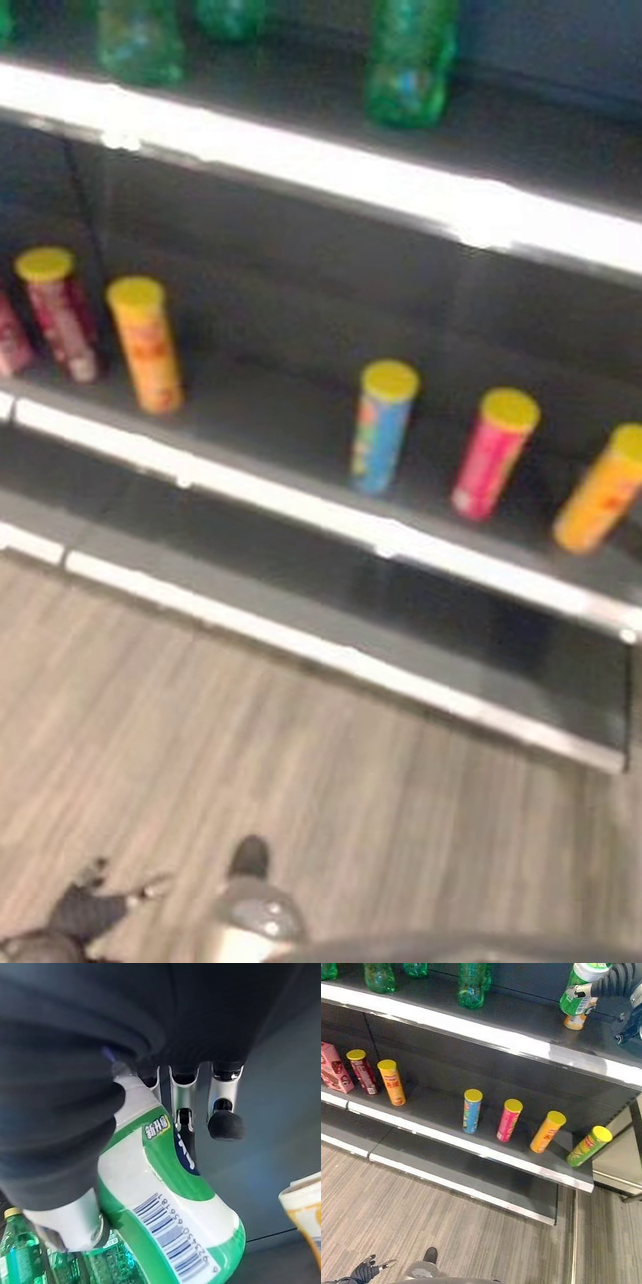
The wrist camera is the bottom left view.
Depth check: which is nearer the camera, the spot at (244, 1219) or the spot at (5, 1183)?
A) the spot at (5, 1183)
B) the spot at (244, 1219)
A) the spot at (5, 1183)
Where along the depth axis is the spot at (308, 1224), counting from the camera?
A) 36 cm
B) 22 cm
B) 22 cm
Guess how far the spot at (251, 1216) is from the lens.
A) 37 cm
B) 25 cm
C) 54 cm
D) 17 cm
A) 37 cm
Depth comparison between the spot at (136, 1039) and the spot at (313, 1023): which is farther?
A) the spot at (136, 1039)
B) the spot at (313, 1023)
B) the spot at (313, 1023)
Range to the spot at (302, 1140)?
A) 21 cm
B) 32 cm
B) 32 cm
